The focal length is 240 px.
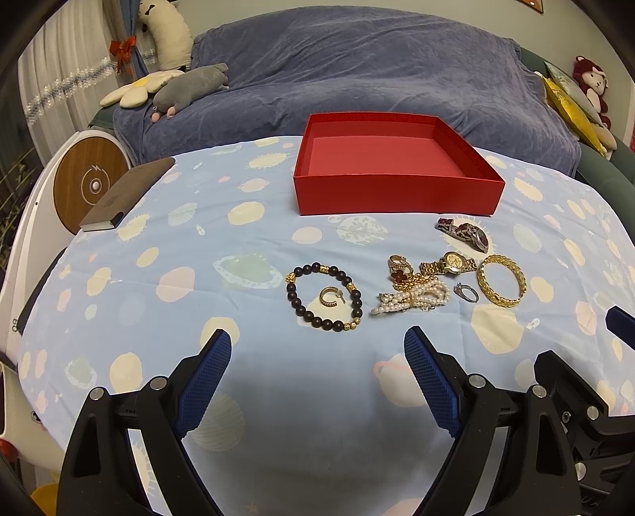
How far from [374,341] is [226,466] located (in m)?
0.140

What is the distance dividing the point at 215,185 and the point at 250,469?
353 millimetres

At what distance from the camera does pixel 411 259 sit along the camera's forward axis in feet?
0.705

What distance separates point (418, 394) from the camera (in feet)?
0.458

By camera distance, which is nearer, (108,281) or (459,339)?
(459,339)

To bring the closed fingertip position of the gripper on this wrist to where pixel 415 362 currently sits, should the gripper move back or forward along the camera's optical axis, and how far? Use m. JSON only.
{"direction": "back", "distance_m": 0.031}

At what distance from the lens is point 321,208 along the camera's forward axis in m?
0.257

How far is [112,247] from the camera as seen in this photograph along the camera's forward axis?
27.0 cm

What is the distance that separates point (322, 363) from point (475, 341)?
120 millimetres

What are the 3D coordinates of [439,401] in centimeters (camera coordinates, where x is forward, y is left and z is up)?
(7.1, -4.3, -4.8)

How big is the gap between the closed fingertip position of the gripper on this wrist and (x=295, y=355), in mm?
49

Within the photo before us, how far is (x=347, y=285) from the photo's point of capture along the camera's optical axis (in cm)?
19.9

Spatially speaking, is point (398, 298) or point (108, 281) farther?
point (108, 281)

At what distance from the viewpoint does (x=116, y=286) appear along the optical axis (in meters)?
0.222

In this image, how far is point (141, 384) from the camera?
0.150 metres

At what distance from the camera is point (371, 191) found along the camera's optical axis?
238 millimetres

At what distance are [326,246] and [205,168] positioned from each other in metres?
0.300

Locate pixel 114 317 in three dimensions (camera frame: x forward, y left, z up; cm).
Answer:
(19.4, 22.1, -5.4)

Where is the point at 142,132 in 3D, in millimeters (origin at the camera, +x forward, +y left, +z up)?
(808, 832, 634)

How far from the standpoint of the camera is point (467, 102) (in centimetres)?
67.3

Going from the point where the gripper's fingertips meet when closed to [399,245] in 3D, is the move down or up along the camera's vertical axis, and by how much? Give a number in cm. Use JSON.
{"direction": "up", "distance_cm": 5.6}

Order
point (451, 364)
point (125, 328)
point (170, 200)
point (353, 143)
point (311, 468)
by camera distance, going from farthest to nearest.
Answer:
point (353, 143)
point (170, 200)
point (125, 328)
point (311, 468)
point (451, 364)

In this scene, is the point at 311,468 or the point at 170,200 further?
the point at 170,200

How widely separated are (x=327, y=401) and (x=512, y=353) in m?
0.152

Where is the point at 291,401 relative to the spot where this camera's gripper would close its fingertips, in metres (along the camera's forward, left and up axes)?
(0.015, 0.018, -0.055)

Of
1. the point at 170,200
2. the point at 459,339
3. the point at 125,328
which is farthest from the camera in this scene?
the point at 170,200

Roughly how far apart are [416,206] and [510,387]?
203mm
